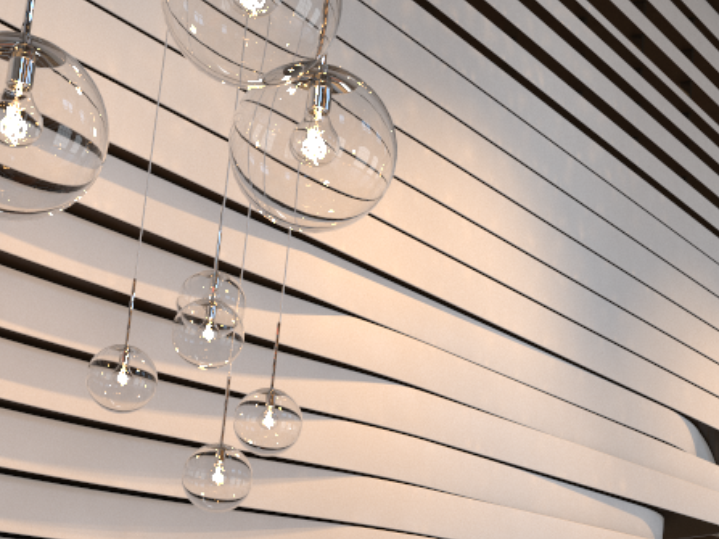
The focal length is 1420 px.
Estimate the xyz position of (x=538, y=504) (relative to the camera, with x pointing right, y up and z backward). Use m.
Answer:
(0.75, -0.98, -5.87)

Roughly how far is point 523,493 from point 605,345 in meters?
1.02

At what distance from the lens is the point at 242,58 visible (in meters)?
1.35

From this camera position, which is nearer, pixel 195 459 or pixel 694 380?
pixel 195 459

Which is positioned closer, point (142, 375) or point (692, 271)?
point (142, 375)

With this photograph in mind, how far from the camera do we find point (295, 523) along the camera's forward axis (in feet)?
16.0

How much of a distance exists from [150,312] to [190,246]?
278mm

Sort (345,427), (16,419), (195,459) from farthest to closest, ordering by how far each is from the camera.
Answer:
(345,427) > (16,419) > (195,459)

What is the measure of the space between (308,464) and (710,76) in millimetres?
4095

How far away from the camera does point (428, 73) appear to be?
5453mm

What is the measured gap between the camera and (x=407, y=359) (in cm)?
522

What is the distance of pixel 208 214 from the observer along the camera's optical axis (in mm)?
4497

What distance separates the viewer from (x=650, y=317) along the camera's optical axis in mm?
6905

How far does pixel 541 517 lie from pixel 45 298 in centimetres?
241

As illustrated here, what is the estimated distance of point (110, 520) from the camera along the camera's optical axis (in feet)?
15.0

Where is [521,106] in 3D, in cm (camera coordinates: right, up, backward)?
(68, 68, -601)

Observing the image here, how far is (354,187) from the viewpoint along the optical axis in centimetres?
142

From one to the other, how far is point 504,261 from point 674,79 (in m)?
2.35

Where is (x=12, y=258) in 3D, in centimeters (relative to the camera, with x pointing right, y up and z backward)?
(-95, 2, -407)

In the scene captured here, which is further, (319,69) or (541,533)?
(541,533)

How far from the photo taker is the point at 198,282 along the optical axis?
3.55 metres

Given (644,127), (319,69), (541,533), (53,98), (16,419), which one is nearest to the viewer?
(53,98)

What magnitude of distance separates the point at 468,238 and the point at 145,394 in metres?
2.33
